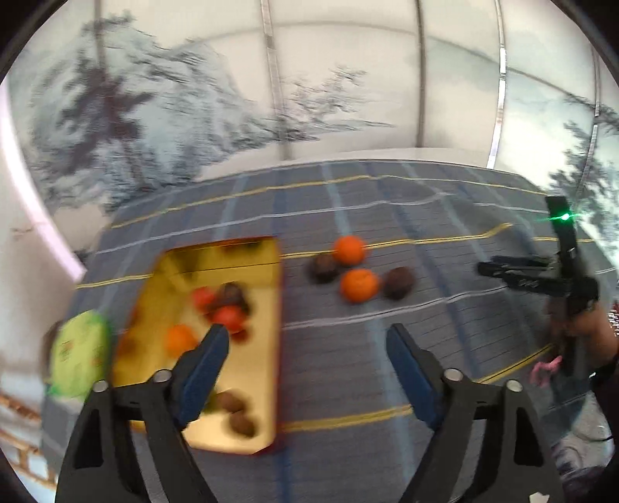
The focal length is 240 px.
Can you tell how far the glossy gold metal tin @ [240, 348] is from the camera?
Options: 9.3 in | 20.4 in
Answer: 9.3 in
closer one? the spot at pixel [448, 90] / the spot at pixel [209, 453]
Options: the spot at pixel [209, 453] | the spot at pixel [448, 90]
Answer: the spot at pixel [209, 453]
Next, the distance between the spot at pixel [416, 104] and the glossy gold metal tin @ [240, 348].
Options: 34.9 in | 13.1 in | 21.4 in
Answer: 34.9 in
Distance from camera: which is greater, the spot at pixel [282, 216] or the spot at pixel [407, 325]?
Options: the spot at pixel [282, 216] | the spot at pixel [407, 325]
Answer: the spot at pixel [282, 216]
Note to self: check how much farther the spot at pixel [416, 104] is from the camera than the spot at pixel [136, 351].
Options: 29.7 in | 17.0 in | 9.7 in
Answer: 17.0 in
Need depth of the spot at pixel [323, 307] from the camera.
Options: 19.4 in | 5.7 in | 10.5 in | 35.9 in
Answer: 10.5 in
